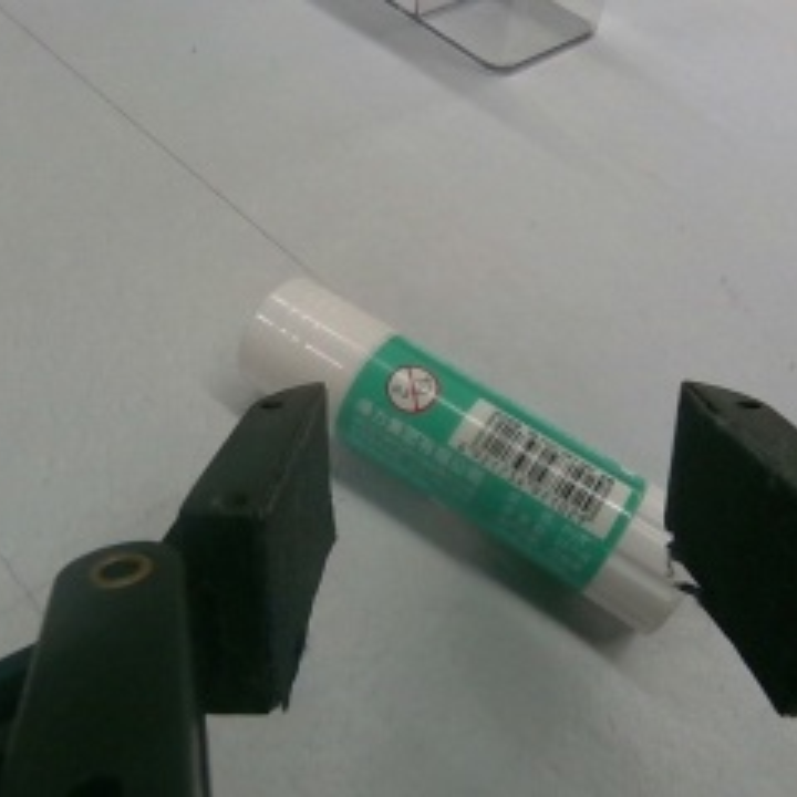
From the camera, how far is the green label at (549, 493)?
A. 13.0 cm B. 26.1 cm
A.
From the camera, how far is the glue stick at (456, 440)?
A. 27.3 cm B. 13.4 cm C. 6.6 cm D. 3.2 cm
B.
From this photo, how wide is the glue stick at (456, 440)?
2.3 cm
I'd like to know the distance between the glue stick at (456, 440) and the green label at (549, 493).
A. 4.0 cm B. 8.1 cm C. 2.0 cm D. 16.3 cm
C.
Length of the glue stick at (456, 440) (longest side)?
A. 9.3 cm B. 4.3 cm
A.
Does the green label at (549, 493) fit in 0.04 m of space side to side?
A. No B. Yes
B.
